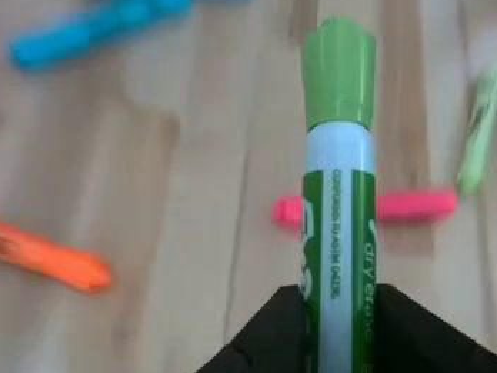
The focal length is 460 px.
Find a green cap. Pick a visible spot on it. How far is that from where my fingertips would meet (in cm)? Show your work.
Where the fingertips would meet: at (340, 309), depth ~ 11.0 cm
Green cap: at (340, 47), depth ~ 10.7 cm
Forward = object depth - fingertip depth = 10.7 - 11.0 = -0.3 cm
Right of the fingertips ~ 0.0 cm
Down from the fingertips ~ -6.1 cm
Straight-line distance = sqrt(forward**2 + right**2 + down**2) = sqrt((-0.3)**2 + 0.0**2 + (-6.1)**2) = 6.1 cm
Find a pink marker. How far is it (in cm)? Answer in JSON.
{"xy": [410, 205], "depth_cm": 29.9}
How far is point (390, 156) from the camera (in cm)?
32.8
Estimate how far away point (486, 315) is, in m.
0.301
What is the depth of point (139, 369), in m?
0.236
